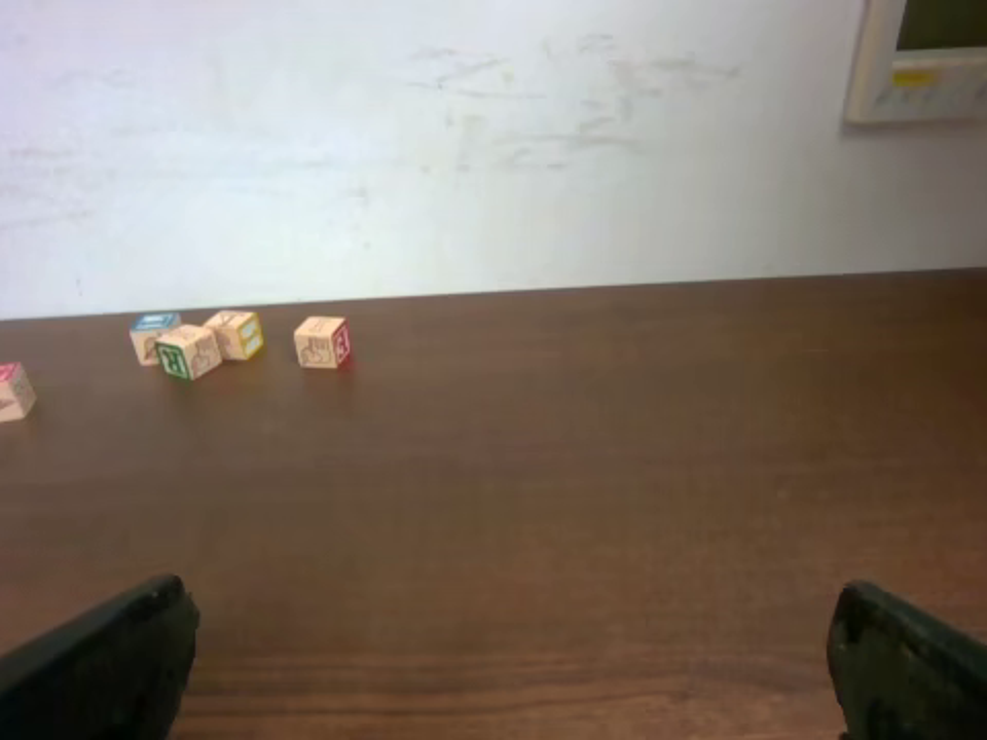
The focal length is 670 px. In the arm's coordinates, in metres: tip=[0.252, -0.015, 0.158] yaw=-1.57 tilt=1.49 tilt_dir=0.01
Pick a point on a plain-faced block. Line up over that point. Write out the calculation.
Plain-faced block: pixel (323, 329)
Spot straight below the gripper: below the image
Error right in the image ≈ -0.148 m
Error up in the image ≈ 0.385 m
Image right, in the arm's axes = (cos(yaw), sin(yaw)) = (cos(-1.57), sin(-1.57)) = (0.001, -1.000)
Image up, in the arm's axes = (-sin(yaw), cos(yaw)) = (1.000, 0.001)
Move = error right × image right + error up × image up = -0.148 × (0.001, -1.000) + 0.385 × (1.000, 0.001) = (0.385, 0.148) m
Target = tip + move = (0.252, -0.015) + (0.385, 0.148) = (0.637, 0.133) m
Length of the move = √(0.385² + 0.148²) = 0.412 m
Already lined up (within 0.02 m)? 0.412 ≥ 0.02, so no
